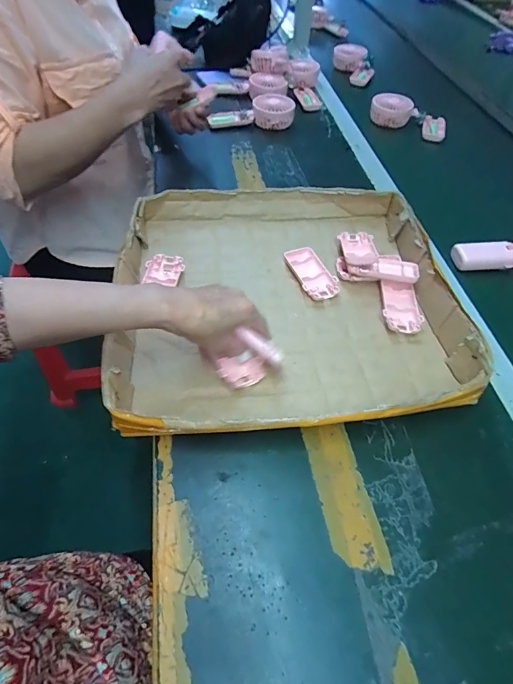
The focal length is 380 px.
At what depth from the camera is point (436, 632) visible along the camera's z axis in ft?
1.04

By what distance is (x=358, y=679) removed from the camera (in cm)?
29.5

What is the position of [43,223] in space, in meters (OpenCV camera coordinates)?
(-0.416, -0.232, 0.745)

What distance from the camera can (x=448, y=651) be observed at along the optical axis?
0.31m

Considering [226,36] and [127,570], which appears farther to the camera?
[226,36]

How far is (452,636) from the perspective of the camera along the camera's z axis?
31.7cm

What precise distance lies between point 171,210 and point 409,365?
1.339ft

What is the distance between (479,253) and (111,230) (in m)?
0.67

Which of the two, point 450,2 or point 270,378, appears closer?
point 270,378

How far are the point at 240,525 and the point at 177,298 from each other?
220 mm

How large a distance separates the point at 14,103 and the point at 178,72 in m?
0.23

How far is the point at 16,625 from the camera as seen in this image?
22.9 cm

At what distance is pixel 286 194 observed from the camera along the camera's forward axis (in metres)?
0.60

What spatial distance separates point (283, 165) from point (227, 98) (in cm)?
33.7

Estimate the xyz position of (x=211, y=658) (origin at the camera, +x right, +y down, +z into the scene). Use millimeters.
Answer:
(-35, 246, 296)

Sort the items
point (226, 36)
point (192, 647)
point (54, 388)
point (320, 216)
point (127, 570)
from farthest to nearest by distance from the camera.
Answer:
point (54, 388) → point (226, 36) → point (320, 216) → point (127, 570) → point (192, 647)

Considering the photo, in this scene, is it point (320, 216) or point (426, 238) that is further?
point (320, 216)

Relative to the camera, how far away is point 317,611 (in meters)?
0.32

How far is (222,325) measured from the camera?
0.38m

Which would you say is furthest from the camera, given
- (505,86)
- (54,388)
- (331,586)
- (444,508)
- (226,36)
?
(505,86)

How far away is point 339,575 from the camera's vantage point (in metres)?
0.34

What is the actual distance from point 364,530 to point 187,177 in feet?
2.09

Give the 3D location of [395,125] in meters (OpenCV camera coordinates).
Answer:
(0.323, -0.504, 0.885)
